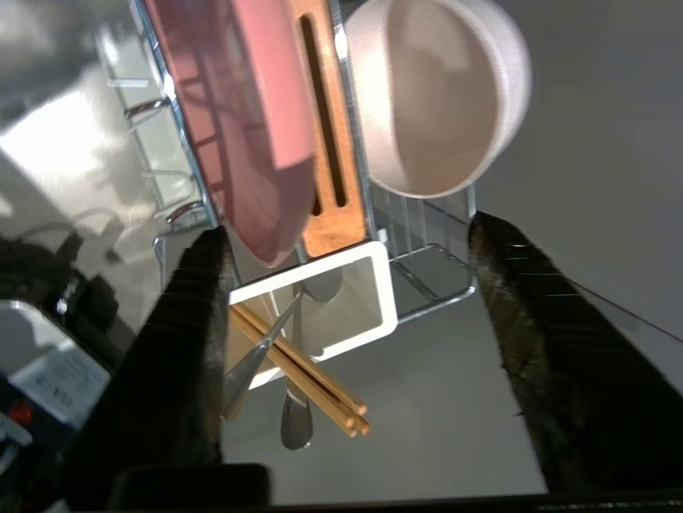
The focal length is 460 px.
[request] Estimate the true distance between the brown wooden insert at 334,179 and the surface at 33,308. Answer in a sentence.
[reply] The vector from the brown wooden insert at 334,179 to the surface at 33,308 has a length of 0.481 meters.
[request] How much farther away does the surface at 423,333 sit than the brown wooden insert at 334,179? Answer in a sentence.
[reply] The distance from the camera to the surface at 423,333 minus the distance to the brown wooden insert at 334,179 comes out to 0.113 meters.
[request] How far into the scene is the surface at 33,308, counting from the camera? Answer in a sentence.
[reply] The surface at 33,308 lies at roughly 0.563 meters from the camera.
